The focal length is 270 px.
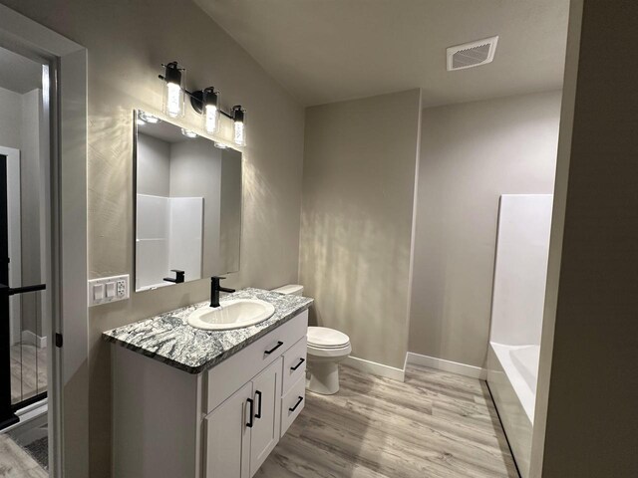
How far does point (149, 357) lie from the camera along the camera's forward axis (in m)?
1.06

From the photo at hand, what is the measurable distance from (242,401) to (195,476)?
0.29m

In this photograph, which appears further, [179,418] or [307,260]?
[307,260]

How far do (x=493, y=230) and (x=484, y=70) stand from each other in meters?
1.32

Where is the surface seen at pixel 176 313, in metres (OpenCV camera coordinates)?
(-0.78, 0.41, 1.46)

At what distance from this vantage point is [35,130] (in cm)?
244

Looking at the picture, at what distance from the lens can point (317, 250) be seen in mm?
2766

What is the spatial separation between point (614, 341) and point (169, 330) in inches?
65.2

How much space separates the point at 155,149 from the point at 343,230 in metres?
1.70

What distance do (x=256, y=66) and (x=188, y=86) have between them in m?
0.74

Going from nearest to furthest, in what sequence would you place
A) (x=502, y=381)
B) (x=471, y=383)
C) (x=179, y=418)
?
(x=179, y=418), (x=502, y=381), (x=471, y=383)

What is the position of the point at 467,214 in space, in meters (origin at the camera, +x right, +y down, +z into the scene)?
(1.41, -0.23, 2.53)

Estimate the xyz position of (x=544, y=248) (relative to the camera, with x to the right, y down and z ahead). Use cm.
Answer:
(189, 8, 223)

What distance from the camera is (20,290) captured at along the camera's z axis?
5.74 ft

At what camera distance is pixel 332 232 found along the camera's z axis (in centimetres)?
268

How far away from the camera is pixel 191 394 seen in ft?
3.26

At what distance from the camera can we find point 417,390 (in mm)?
2318

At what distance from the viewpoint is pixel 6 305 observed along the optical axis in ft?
5.58

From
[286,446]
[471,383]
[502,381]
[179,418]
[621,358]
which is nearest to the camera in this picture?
[621,358]

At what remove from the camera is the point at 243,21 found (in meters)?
1.63

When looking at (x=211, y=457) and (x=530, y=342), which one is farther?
(x=530, y=342)

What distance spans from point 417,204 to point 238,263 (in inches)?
71.8

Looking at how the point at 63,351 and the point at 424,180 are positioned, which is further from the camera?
the point at 424,180
